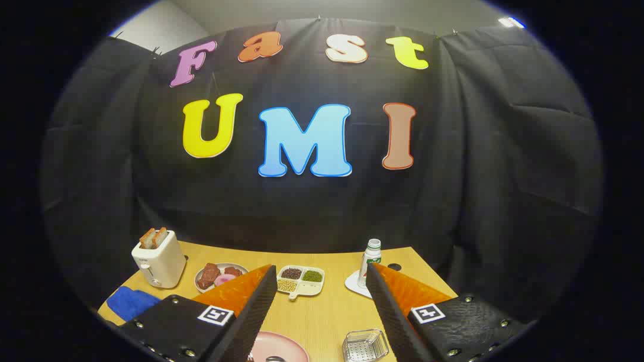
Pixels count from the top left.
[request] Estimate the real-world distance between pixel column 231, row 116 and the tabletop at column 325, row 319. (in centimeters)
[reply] 81.1cm
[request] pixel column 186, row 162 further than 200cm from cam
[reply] no
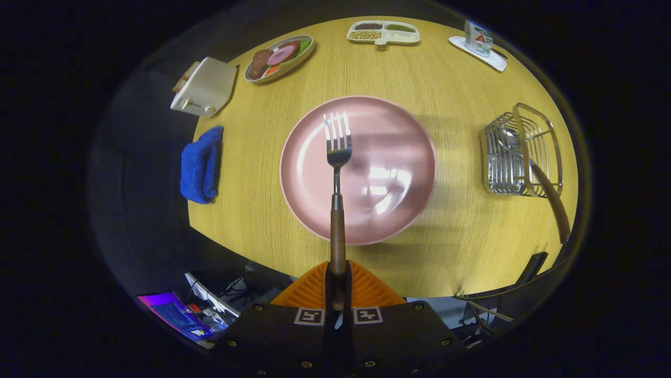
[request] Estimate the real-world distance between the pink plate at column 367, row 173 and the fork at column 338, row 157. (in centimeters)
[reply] 6.4cm
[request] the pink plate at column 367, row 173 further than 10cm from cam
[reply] yes
